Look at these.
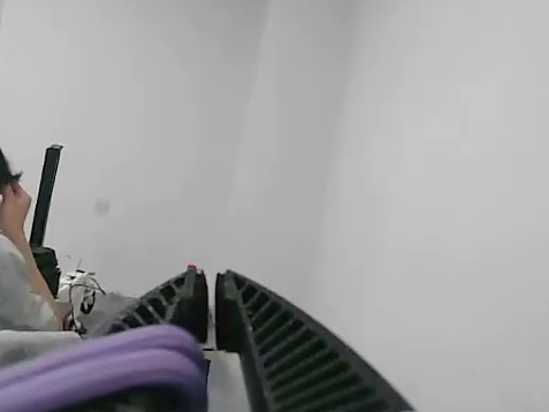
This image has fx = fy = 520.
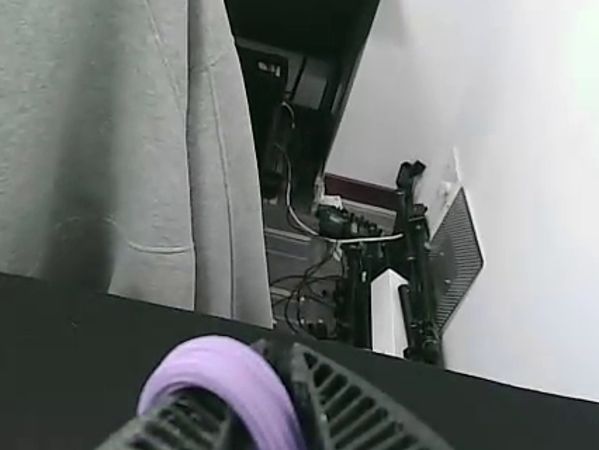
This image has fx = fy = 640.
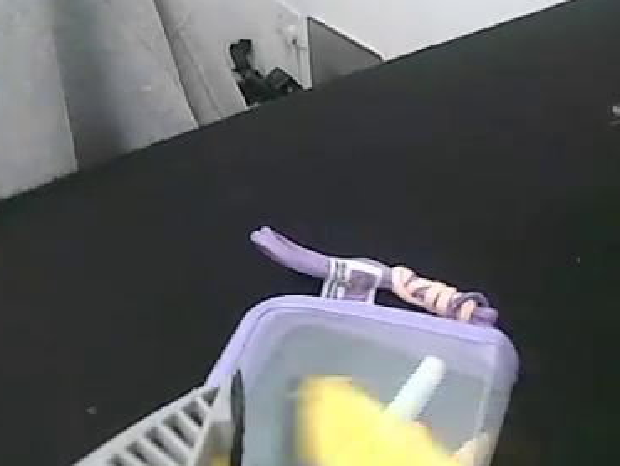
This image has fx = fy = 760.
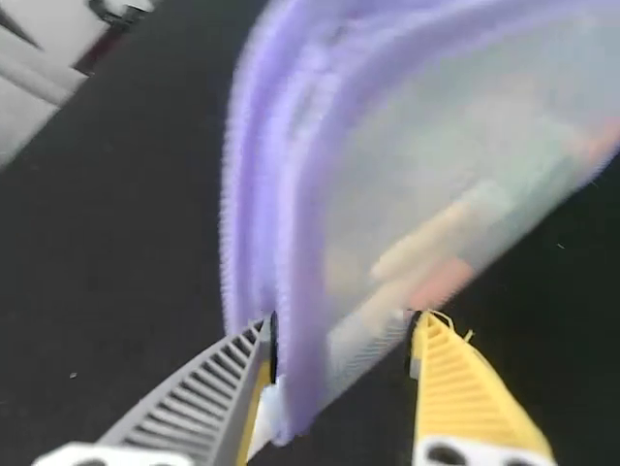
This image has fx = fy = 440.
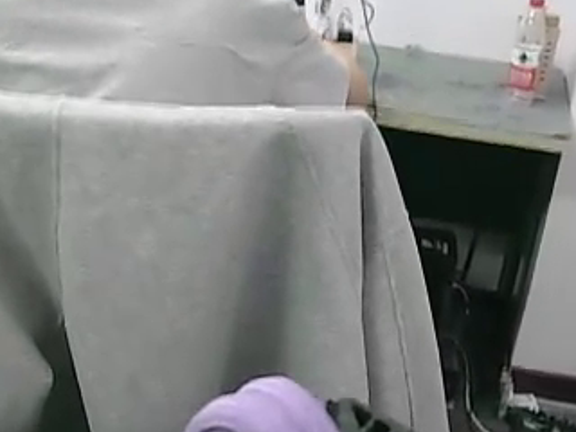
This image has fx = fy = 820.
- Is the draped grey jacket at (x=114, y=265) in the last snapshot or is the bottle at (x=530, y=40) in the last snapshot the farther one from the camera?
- the bottle
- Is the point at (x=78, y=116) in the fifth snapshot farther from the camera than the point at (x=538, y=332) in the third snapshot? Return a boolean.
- true
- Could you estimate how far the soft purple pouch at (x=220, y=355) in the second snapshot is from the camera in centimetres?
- 11.7 cm
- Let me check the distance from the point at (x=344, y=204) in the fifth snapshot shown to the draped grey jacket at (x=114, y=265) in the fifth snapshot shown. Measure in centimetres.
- 21.0 cm
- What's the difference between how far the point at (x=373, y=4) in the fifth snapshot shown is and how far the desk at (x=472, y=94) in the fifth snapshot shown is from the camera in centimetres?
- 29.8 cm
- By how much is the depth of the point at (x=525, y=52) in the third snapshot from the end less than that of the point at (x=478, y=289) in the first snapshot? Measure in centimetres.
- 26.8 cm
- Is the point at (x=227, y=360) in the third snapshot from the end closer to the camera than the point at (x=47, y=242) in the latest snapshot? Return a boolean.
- true
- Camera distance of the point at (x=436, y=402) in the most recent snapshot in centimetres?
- 83.3 cm
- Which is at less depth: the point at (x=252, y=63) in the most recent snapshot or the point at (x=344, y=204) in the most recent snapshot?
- the point at (x=344, y=204) in the most recent snapshot
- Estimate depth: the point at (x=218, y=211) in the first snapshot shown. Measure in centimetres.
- 183.4 cm
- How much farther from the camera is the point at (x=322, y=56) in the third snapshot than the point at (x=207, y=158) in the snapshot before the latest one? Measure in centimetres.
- 133.3 cm
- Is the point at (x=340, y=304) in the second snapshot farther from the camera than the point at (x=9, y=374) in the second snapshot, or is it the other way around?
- the point at (x=340, y=304) in the second snapshot
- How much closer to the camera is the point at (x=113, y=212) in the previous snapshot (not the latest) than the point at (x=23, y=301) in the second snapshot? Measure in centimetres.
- 17.8 cm
